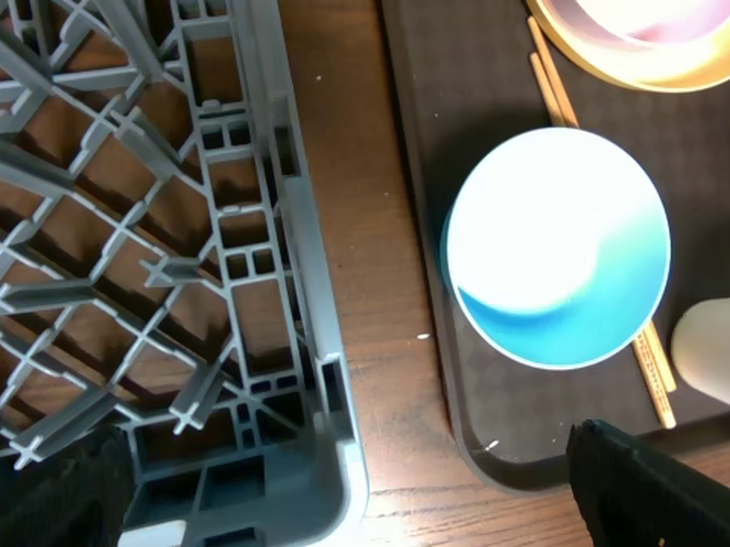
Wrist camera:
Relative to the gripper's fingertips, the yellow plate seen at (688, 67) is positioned eight inches right, two inches up and ten inches forward.
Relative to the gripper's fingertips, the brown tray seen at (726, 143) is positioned ten inches right, zero inches up and ten inches forward.
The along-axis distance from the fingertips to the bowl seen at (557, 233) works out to eight inches.
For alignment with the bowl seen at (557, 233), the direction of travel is right.
